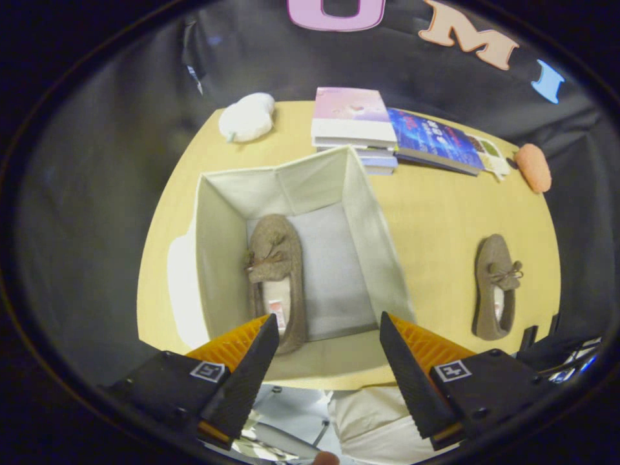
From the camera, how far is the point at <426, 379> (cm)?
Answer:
The point at <426, 379> appears at a camera distance of 5.4 cm.
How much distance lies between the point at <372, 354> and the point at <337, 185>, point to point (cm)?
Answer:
The point at <337, 185> lies at a distance from the point at <372, 354> of about 27.0 cm.
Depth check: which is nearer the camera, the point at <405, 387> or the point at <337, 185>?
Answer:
Of the point at <405, 387> and the point at <337, 185>, the camera is closer to the point at <405, 387>.
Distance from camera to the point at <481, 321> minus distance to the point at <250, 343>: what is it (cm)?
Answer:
Relative to the camera, the point at <481, 321> is deeper than the point at <250, 343> by 14.8 cm.
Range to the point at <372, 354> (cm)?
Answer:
Relative to the camera, the point at <372, 354> sits at a depth of 20.0 cm.
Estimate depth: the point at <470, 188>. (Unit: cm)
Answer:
Relative to the camera, the point at <470, 188> sits at a depth of 39.2 cm.
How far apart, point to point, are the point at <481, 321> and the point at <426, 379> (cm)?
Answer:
Between the point at <481, 321> and the point at <426, 379>, the distance is 33.7 cm.
